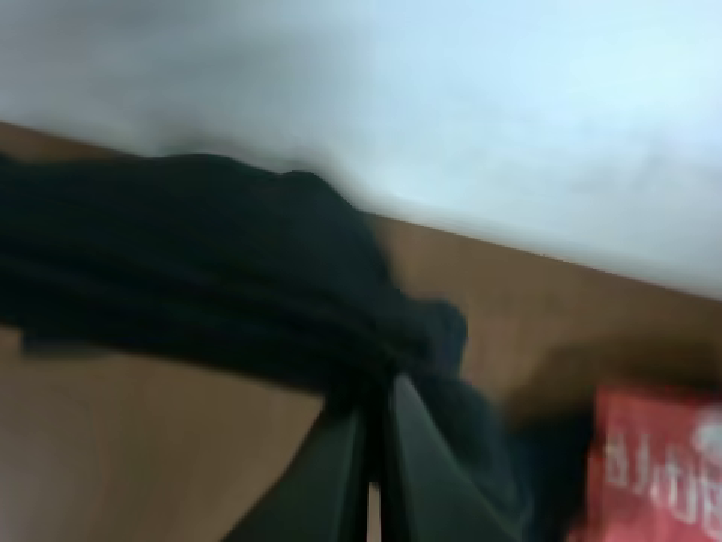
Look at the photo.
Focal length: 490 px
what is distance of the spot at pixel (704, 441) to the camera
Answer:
36.7 cm.
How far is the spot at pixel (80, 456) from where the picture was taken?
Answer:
43.7 cm.
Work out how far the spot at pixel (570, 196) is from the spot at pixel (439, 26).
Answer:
20.4 cm.
